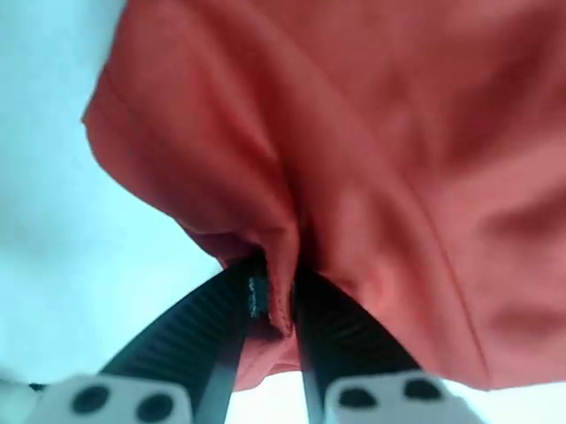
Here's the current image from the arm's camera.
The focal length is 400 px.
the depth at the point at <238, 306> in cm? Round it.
Approximately 11 cm.
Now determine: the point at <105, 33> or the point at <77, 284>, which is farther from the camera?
The farther one is the point at <77, 284>.
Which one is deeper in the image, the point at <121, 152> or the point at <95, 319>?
The point at <95, 319>, by depth.
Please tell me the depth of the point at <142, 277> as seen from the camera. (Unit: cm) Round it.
About 12 cm from the camera.
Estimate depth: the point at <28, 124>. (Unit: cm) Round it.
Roughly 10 cm.
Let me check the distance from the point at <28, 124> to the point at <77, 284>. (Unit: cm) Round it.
That's roughly 5 cm.
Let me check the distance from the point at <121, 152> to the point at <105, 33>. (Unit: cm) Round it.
Estimated: 3 cm.
